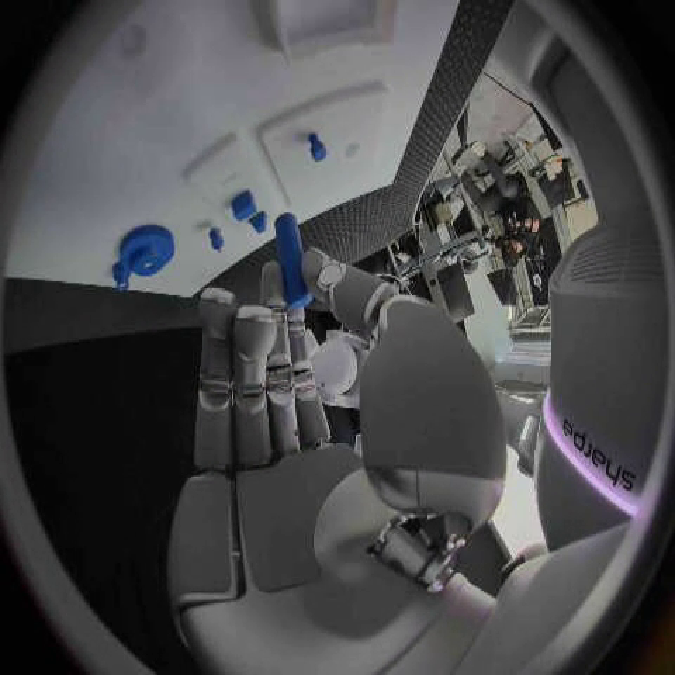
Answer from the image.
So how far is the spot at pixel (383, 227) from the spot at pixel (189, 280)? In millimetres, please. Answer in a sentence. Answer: I get 418 millimeters.
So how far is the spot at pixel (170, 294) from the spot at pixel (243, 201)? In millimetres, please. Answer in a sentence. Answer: I get 192 millimeters.
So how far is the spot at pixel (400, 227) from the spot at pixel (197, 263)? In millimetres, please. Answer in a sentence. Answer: I get 473 millimeters.
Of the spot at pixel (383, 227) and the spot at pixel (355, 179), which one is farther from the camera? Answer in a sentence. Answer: That's the spot at pixel (383, 227).
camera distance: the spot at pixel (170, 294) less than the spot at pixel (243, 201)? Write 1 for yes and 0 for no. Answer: 0
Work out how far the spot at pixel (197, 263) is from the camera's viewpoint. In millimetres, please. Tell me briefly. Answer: 212 millimeters from the camera.
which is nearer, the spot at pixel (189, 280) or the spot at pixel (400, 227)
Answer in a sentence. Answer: The spot at pixel (189, 280) is nearer.
